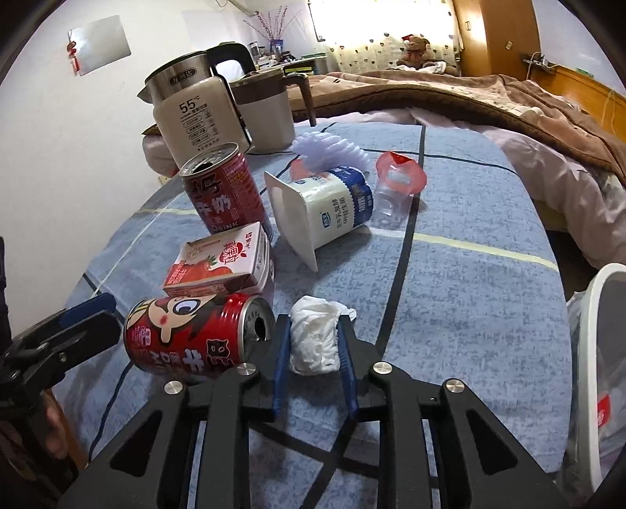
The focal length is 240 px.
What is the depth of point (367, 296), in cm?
14.4
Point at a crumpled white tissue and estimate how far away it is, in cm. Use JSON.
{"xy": [315, 341], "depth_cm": 10.9}
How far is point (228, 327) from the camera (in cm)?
9.7
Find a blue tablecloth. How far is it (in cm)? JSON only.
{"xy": [470, 297], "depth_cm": 12.4}
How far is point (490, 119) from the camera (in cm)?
36.3
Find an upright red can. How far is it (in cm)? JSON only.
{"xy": [223, 192], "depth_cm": 14.5}
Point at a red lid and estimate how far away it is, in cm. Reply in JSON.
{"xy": [416, 179], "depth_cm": 18.2}
